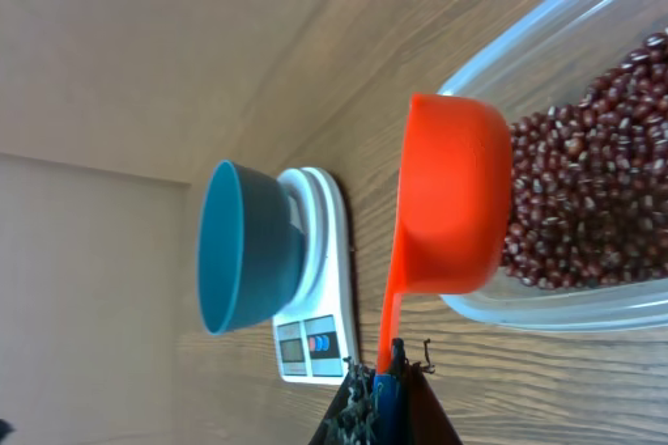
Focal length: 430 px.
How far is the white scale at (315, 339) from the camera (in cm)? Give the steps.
Actual size ≈ 20.7 cm
Edges: (300, 169), (319, 382)
Size in pixels = sqrt((319 - 300)^2 + (382 - 169)^2) = 214 px
Depth = focal length * actual size / size in pixels = 430 * 20.7 / 214 = 41.6 cm
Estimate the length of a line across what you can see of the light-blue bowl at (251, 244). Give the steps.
Actual size ≈ 13.9 cm
Edges: (243, 326), (257, 171)
Size in pixels = sqrt((257 - 243)^2 + (326 - 171)^2) = 156 px
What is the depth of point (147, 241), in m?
1.061
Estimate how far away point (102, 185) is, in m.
1.014
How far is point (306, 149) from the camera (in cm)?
51.1
